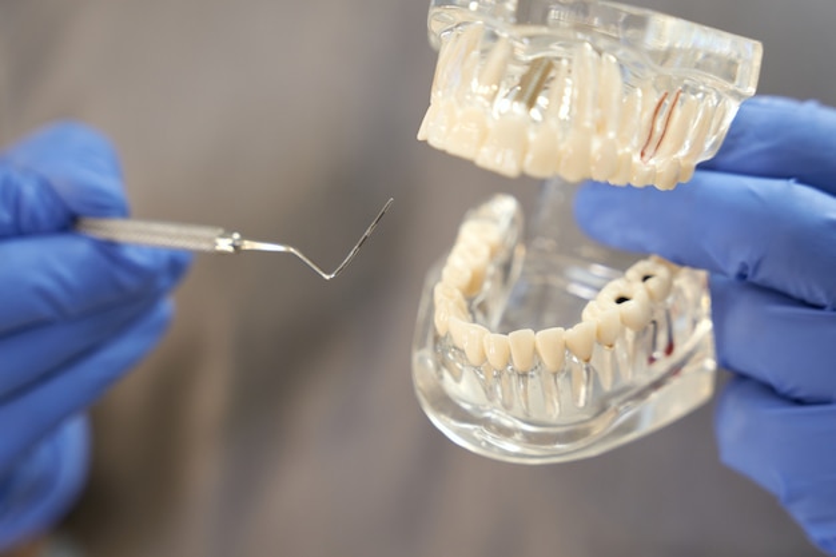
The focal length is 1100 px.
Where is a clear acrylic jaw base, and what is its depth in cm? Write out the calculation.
Pixel: (578, 386)
Edge pixels: (413, 378), (709, 333)
Span in pixels = sqrt((709 - 413)**2 + (378 - 333)**2) = 299 px
Physical span ~ 6.5 cm
Distance from the camera = focal length * physical span / span in pixels = 1100 * 6.5 / 299 = 23.9 cm
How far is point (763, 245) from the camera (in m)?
0.228
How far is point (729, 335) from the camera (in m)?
0.242
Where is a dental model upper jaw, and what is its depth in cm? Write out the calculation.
Pixel: (565, 114)
Edge pixels: (434, 90), (720, 138)
Span in pixels = sqrt((720 - 434)**2 + (138 - 90)**2) = 290 px
Physical span ~ 5.4 cm
Distance from the camera = focal length * physical span / span in pixels = 1100 * 5.4 / 290 = 20.5 cm
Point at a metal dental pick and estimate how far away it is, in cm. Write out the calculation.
Pixel: (203, 238)
Edge pixels: (75, 227), (358, 249)
Span in pixels = sqrt((358 - 75)**2 + (249 - 227)**2) = 284 px
Physical span ~ 6.7 cm
Distance from the camera = focal length * physical span / span in pixels = 1100 * 6.7 / 284 = 26.0 cm
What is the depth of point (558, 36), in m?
0.199
